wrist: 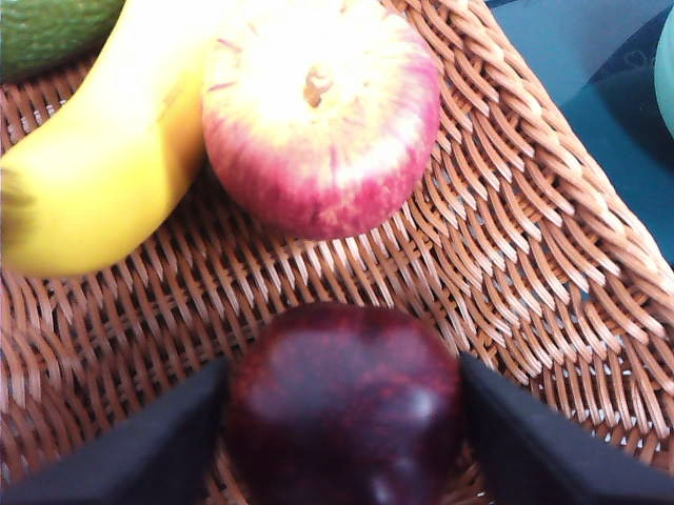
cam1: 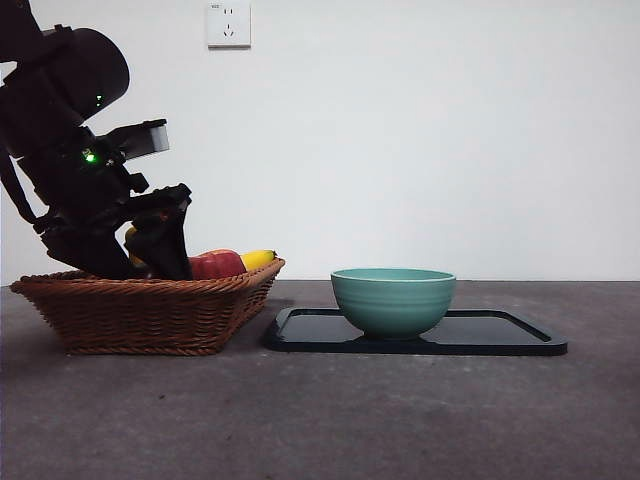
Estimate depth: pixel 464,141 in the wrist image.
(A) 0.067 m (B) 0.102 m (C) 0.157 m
(C)
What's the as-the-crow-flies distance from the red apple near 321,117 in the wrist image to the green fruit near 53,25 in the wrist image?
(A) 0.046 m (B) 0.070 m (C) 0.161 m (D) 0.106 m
(D)
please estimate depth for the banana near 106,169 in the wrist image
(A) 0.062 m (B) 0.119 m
(B)
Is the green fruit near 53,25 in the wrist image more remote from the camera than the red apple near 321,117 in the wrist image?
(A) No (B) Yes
(B)
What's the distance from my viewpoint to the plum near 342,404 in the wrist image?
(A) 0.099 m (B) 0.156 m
(A)
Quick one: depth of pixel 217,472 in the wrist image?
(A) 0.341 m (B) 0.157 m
(B)
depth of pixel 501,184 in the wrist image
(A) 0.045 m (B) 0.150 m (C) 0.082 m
(B)
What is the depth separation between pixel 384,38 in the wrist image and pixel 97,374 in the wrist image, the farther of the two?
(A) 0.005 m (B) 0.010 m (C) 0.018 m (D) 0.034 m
(D)
